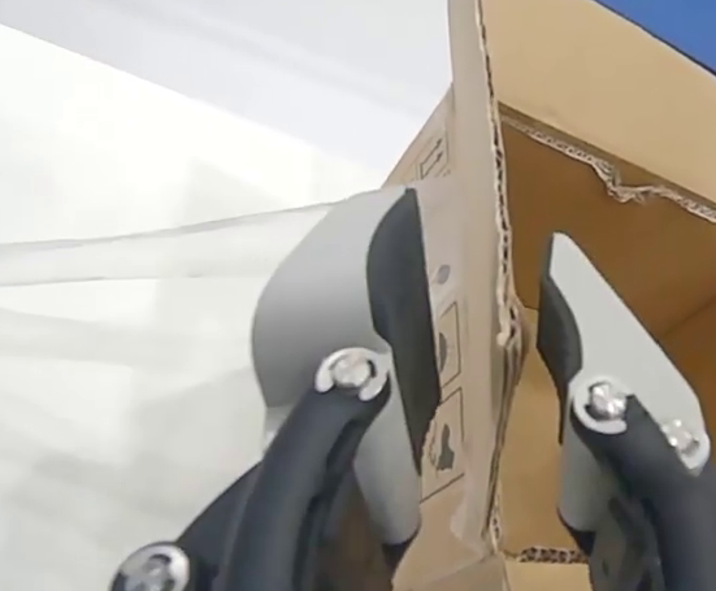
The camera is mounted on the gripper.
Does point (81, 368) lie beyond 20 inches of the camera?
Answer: No.
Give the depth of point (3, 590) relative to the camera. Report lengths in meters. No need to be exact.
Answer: Close to 0.28 meters.
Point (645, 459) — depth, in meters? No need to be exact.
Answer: I'd say 0.08 meters.
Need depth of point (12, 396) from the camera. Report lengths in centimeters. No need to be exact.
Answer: The depth is 32 centimeters.
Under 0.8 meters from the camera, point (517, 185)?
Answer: Yes.
